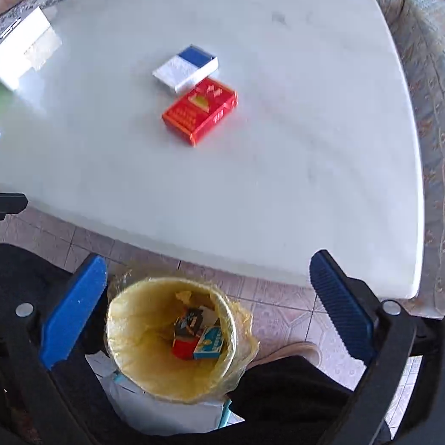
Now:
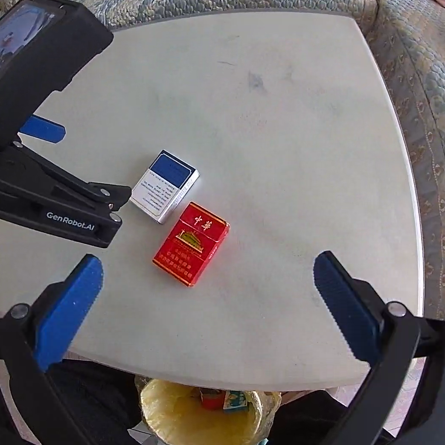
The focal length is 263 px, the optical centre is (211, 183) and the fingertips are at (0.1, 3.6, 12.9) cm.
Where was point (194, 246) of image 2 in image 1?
[202, 106]
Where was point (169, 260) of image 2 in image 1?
[177, 116]
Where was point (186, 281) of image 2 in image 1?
[189, 132]
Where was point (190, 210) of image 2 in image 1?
[205, 82]
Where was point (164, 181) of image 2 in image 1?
[187, 63]
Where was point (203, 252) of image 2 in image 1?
[210, 111]
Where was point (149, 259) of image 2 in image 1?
[160, 114]
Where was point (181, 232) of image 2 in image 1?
[193, 95]
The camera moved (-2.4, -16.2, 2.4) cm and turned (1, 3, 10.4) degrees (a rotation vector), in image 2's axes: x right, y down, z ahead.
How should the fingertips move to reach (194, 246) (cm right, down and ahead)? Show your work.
Same point in image 1: (202, 106)
Lens distortion: small
With the camera's turn undone = (202, 106) rotated by (-1, -3, -10.4) degrees = (175, 115)
Shift in y = 115 - 246 = -131 px
Pixels from centre = 115 - 183 = -68 px
Depth = (focal length * move down - pixels from centre * move ahead) / shift = (263 * (-16.2) - (-68) * 2.4) / (-131) = (-4260.6 - (-163.2)) / (-131) = -4097.4 / (-131) = 31.3 cm
Right of the camera ~ -2.0 cm
Down from the camera ~ 7.7 cm
From the fingertips = (right, down, depth) - fingertips = (-2.0, 7.7, 31.3) - (0.1, 3.6, 12.9) = (-2.1, 4.1, 18.4) cm
Would the fingertips close on that exact spot? no
